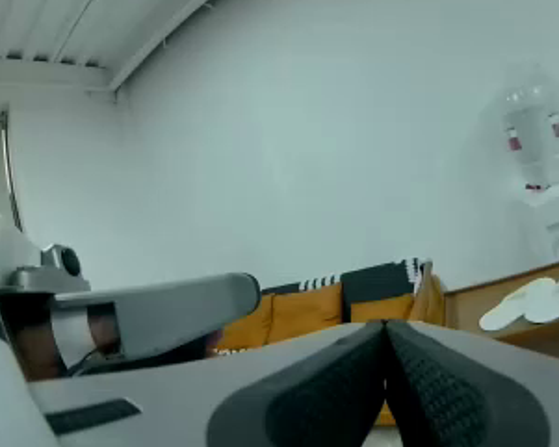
Q1. depth of the point at column 522, row 32
Measure in mm. Just the number.
A1. 799

Q2. Please report the distance between the lens and the slippers at column 546, row 303. Measure in mm. Just the number. Write 'can't see it' for anything that's not in the picture.
A2. 527

